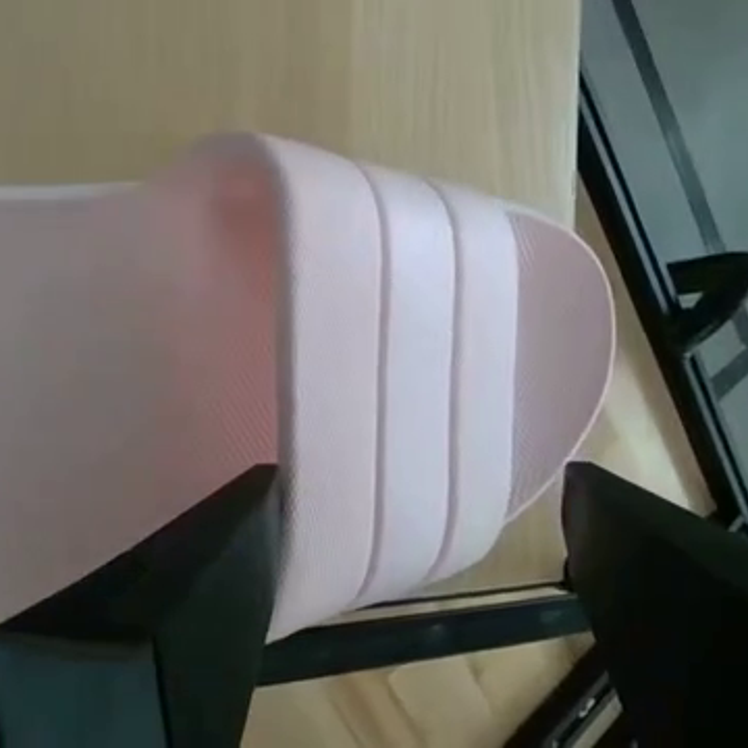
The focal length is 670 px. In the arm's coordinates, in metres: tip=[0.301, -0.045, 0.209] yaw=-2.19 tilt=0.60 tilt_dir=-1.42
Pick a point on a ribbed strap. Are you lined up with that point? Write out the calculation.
Ribbed strap: pixel (314, 478)
Spot straight below the gripper: (397, 484)
Gap right in the picture: about -0.018 m
Gap up in the picture: about 0.002 m
Picture right, in the arm's axes = (cos(yaw), sin(yaw)) = (cos(-2.19), sin(-2.19)) = (-0.580, -0.814)
Picture up, in the arm's axes = (-sin(yaw), cos(yaw)) = (0.814, -0.580)
Move = gap right * picture right + gap up * picture up = -0.018 * (-0.580, -0.814) + 0.002 * (0.814, -0.580) = (0.012, 0.013) m
Target = tip + move = (0.301, -0.045) + (0.012, 0.013) = (0.313, -0.032) m
Distance to move = sqrt(0.012^2 + 0.013^2) = 0.018 m
Lined up (within 0.02 m)? 0.018 < 0.02, so yes
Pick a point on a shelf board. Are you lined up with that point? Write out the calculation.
Shelf board: pixel (107, 84)
Spot straight below the gripper: (397, 484)
Gap right in the picture: about -0.046 m
Gap up in the picture: about 0.090 m
Picture right, in the arm's axes = (cos(yaw), sin(yaw)) = (cos(-2.19), sin(-2.19)) = (-0.580, -0.814)
Picture up, in the arm's axes = (-sin(yaw), cos(yaw)) = (0.814, -0.580)
Move = gap right * picture right + gap up * picture up = -0.046 * (-0.580, -0.814) + 0.090 * (0.814, -0.580) = (0.100, -0.015) m
Target = tip + move = (0.301, -0.045) + (0.100, -0.015) = (0.401, -0.060) m
Distance to move = sqrt(0.100^2 + (-0.015)^2) = 0.101 m
Lined up (within 0.02 m)? 0.101 >= 0.02, so no
